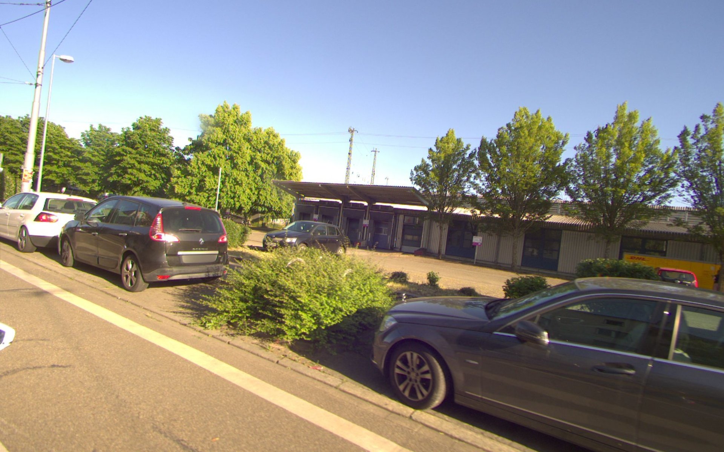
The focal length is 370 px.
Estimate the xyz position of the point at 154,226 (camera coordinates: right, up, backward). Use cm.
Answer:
(-363, 16, -645)

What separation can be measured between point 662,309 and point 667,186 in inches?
856

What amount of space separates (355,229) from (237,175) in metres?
15.4

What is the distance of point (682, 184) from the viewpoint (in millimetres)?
21379

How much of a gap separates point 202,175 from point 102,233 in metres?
38.9

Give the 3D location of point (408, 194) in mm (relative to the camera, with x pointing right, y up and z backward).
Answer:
(3713, 3347, -30741)

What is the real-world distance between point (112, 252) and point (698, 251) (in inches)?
1179

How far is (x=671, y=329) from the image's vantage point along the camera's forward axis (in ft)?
8.61

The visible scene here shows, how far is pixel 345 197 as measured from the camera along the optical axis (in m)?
36.5

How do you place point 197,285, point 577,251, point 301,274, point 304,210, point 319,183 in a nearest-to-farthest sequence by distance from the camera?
point 301,274, point 197,285, point 577,251, point 319,183, point 304,210

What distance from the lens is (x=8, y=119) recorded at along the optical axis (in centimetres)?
5805

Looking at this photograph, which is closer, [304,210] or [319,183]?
[319,183]

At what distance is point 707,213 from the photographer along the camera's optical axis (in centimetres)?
1975

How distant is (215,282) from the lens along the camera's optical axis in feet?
25.4

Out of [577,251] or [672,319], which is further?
[577,251]

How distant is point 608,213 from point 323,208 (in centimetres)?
2427

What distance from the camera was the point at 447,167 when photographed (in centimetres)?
2630

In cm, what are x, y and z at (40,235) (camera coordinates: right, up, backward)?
(-732, 2, -843)

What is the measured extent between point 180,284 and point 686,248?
1125 inches

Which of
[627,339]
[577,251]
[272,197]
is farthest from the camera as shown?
[272,197]

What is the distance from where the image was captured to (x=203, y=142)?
4095 cm

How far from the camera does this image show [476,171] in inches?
966

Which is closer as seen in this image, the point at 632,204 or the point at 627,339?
the point at 627,339
